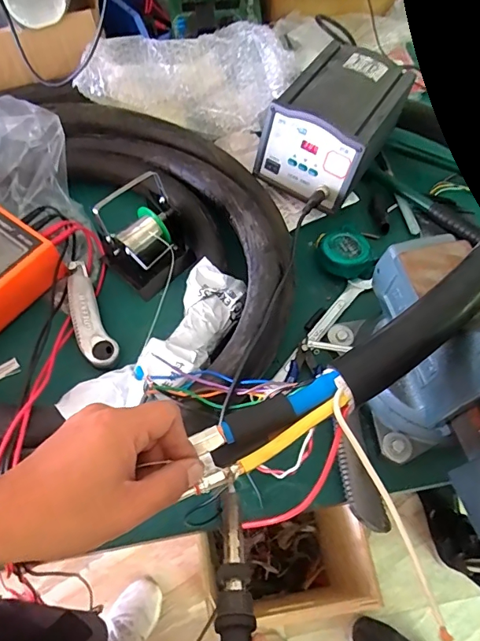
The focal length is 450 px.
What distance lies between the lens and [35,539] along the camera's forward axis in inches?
9.22

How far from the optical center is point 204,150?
634 mm

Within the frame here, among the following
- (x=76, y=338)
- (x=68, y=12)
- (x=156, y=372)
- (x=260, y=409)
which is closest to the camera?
(x=260, y=409)

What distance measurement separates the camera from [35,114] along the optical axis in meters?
0.566

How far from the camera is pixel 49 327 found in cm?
50.9

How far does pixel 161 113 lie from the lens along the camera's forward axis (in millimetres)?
669

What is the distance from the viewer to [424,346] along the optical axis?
13.82 inches

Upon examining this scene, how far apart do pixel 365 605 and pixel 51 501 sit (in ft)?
2.223

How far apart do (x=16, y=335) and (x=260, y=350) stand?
0.295 meters

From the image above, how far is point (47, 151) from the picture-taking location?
578mm

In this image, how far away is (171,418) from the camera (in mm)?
280

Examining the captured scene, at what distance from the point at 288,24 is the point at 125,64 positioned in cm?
30.6

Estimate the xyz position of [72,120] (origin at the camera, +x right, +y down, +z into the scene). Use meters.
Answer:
(-0.238, -0.284, 0.639)

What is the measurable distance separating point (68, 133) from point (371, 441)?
574 millimetres

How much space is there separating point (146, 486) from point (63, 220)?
16.51 inches

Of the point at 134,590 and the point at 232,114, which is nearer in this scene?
the point at 232,114

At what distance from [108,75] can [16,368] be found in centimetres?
45.5

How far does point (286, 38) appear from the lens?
2.506ft

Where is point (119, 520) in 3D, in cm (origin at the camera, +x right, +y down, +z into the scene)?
(-6.8, 11.3, 25.3)

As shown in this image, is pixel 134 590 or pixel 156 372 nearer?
pixel 156 372

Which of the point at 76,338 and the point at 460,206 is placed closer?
the point at 76,338

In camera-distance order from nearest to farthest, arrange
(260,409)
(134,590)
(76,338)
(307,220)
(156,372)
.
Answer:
(260,409), (156,372), (76,338), (307,220), (134,590)

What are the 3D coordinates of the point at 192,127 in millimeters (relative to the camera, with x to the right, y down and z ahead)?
(-72, -289, 674)
